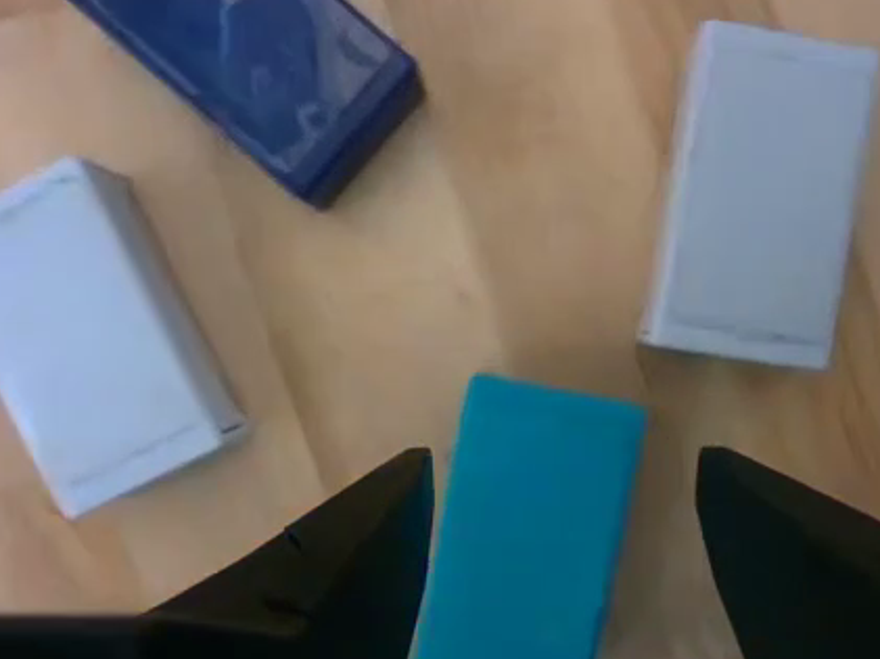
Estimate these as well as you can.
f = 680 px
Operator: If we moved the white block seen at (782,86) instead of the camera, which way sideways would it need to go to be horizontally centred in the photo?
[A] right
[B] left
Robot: [B]
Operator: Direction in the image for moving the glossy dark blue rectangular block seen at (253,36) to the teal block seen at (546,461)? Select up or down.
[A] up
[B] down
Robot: [B]
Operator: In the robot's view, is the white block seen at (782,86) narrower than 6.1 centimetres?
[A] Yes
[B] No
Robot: [A]
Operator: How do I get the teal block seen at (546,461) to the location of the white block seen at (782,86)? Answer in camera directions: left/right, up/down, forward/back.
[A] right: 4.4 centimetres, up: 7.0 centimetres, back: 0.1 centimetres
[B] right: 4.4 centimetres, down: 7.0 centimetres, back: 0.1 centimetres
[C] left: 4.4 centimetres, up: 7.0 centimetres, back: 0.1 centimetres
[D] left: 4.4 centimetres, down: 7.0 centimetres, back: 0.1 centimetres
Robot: [A]
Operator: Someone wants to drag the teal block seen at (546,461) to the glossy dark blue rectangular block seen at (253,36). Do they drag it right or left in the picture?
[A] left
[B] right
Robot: [A]
